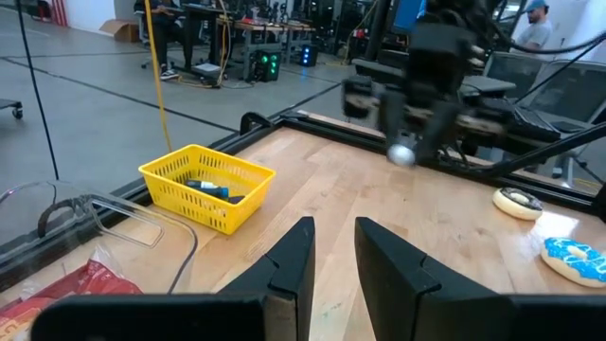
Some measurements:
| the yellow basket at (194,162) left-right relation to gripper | left |
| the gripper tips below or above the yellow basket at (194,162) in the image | below |
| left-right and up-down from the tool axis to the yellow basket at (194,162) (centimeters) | 18.7 left and 9.3 down |
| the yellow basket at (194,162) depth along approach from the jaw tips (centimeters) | 36.5 |
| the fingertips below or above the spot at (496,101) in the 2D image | below |
